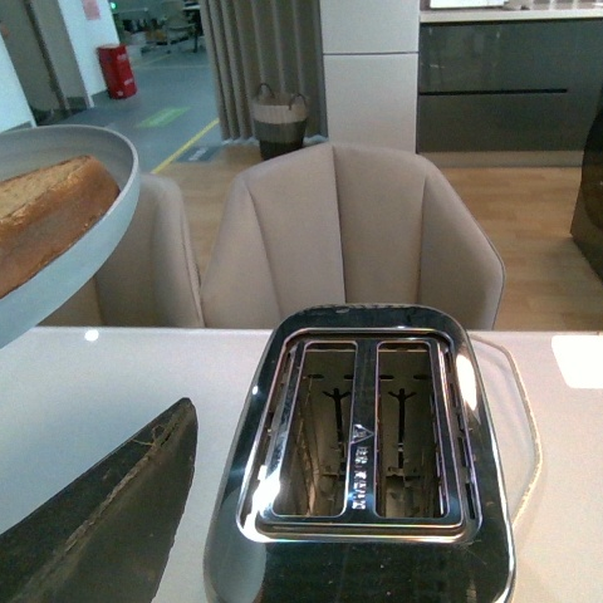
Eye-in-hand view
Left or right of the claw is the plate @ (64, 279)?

Left, as far as I can tell.

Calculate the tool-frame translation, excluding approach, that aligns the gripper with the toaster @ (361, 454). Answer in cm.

Go 0.8 centimeters left and 14.3 centimeters down.

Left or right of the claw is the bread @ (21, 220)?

Left, as far as I can tell.

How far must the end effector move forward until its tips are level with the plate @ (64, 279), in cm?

8.7 centimeters.

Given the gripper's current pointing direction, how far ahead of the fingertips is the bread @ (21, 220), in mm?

Around 86 millimeters to go.

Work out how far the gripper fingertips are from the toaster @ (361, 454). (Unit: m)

It measures 0.191 meters.

